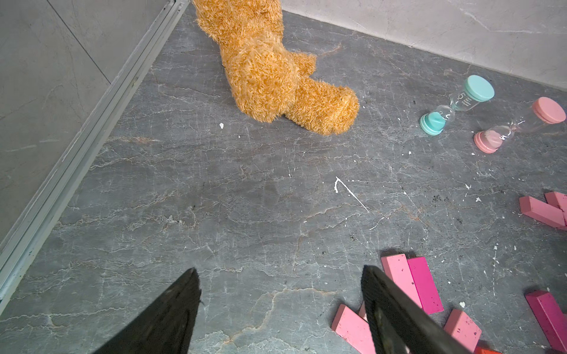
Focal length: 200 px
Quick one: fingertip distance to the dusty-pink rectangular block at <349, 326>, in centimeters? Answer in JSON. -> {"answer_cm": 19.5}
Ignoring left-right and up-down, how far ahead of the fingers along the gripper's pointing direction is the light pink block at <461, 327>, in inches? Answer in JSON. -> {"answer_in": 2.8}
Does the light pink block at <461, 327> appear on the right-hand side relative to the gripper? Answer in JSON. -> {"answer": true}
